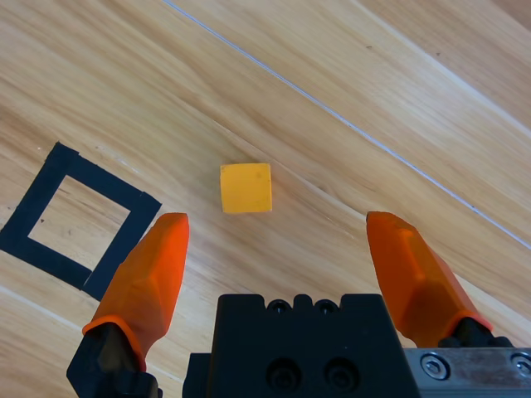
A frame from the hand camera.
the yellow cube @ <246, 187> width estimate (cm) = 4.0
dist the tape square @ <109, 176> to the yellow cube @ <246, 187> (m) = 0.124
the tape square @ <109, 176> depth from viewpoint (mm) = 282
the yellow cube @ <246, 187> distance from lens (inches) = 10.2
